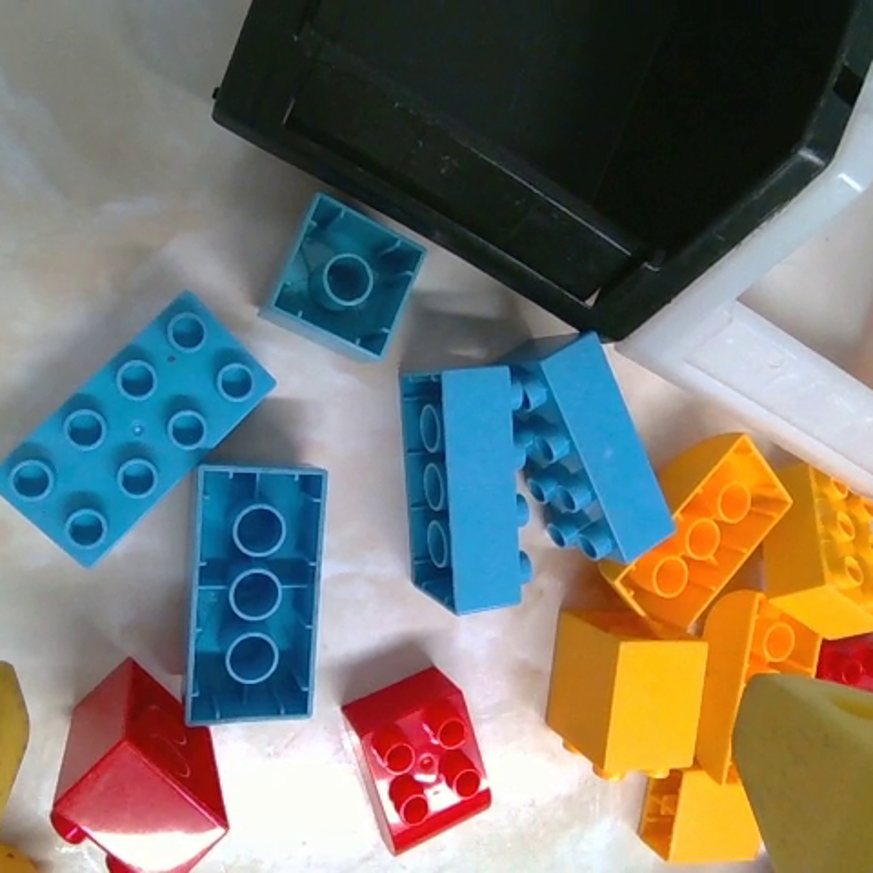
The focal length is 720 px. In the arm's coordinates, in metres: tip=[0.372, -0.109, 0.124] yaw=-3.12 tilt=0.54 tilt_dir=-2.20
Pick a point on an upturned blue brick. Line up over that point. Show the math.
Upturned blue brick: pixel (255, 592)
Spot straight below the gripper: (256, 569)
Gap right in the image: about 0.001 m
Gap up in the image: about -0.006 m
Image right, in the arm's axes = (cos(yaw), sin(yaw)) = (cos(-3.12), sin(-3.12)) = (-1.000, -0.022)
Image up, in the arm's axes = (-sin(yaw), cos(yaw)) = (0.022, -1.000)
Move = gap right * image right + gap up * image up = 0.001 * (-1.000, -0.022) + (-0.006) * (0.022, -1.000) = (-0.001, 0.006) m
Target = tip + move = (0.372, -0.109) + (-0.001, 0.006) = (0.371, -0.103) m
Length of the move = sqrt((-0.001)^2 + 0.006^2) = 0.006 m
Lined up already (within 0.02 m)? 0.006 < 0.02, so yes
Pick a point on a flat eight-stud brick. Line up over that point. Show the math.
Flat eight-stud brick: pixel (130, 428)
Spot straight below the gripper: (256, 569)
Gap right in the image: about -0.029 m
Gap up in the image: about 0.035 m
Image right, in the arm's axes = (cos(yaw), sin(yaw)) = (cos(-3.12), sin(-3.12)) = (-1.000, -0.022)
Image up, in the arm's axes = (-sin(yaw), cos(yaw)) = (0.022, -1.000)
Move = gap right * image right + gap up * image up = -0.029 * (-1.000, -0.022) + 0.035 * (0.022, -1.000) = (0.030, -0.034) m
Target = tip + move = (0.372, -0.109) + (0.030, -0.034) = (0.402, -0.143) m
Length of the move = sqrt(0.030^2 + (-0.034)^2) = 0.045 m
Lined up already (within 0.02 m)? 0.045 >= 0.02, so no
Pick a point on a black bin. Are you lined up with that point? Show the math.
Black bin: pixel (570, 128)
Spot straight below the gripper: (256, 569)
Gap right in the image: about 0.098 m
Gap up in the image: about 0.127 m
Image right, in the arm's axes = (cos(yaw), sin(yaw)) = (cos(-3.12), sin(-3.12)) = (-1.000, -0.022)
Image up, in the arm's axes = (-sin(yaw), cos(yaw)) = (0.022, -1.000)
Move = gap right * image right + gap up * image up = 0.098 * (-1.000, -0.022) + 0.127 * (0.022, -1.000) = (-0.095, -0.129) m
Target = tip + move = (0.372, -0.109) + (-0.095, -0.129) = (0.277, -0.238) m
Length of the move = sqrt((-0.095)^2 + (-0.129)^2) = 0.160 m
Lined up (within 0.02 m)? 0.160 >= 0.02, so no
